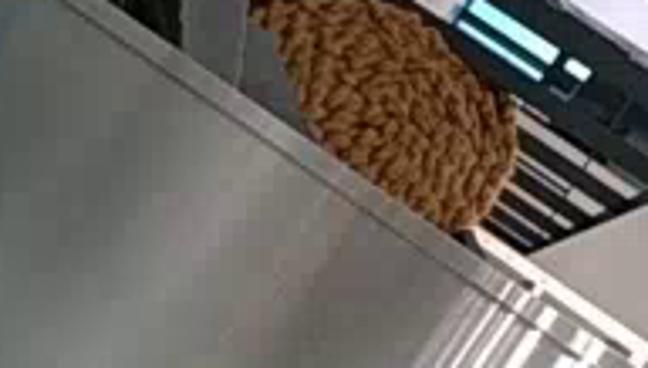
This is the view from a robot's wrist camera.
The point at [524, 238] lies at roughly 233.0 cm from the camera.
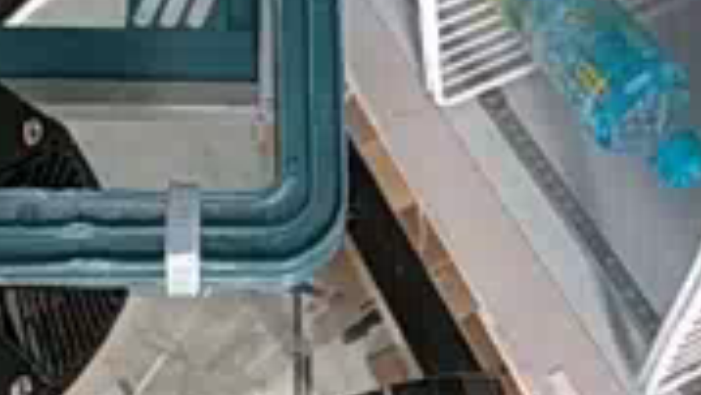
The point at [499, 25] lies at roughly 67.6 cm from the camera.
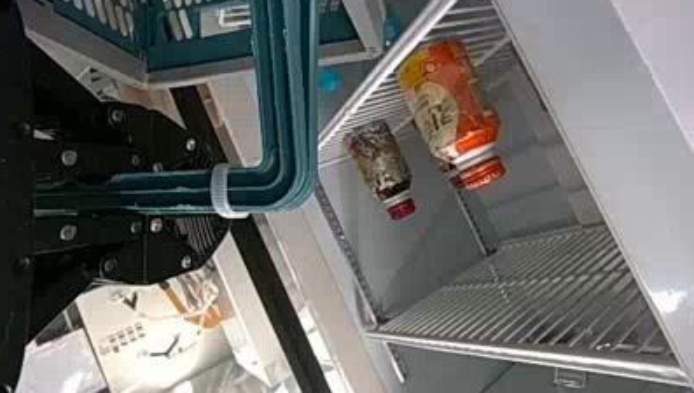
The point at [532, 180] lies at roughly 67.0 cm from the camera.
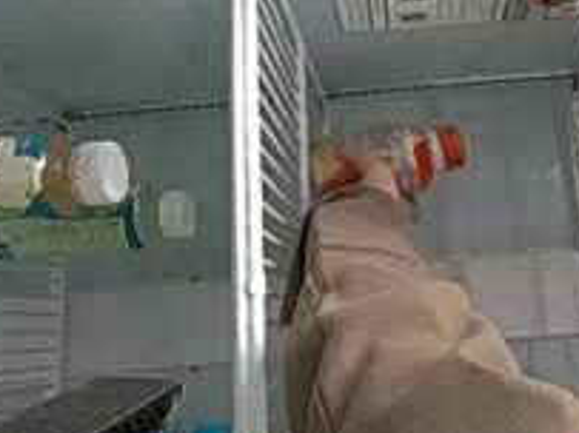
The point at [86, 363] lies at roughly 72.3 cm from the camera.
